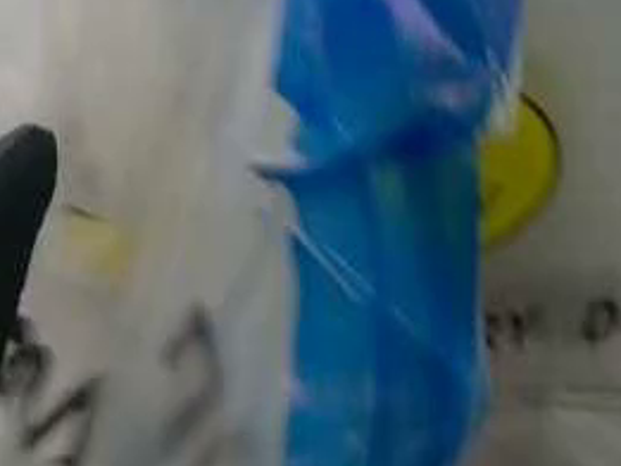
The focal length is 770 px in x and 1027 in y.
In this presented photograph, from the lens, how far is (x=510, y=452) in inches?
13.23

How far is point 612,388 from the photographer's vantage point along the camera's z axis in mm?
313

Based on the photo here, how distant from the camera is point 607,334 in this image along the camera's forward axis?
0.305 meters

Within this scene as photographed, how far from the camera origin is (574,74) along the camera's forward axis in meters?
0.276
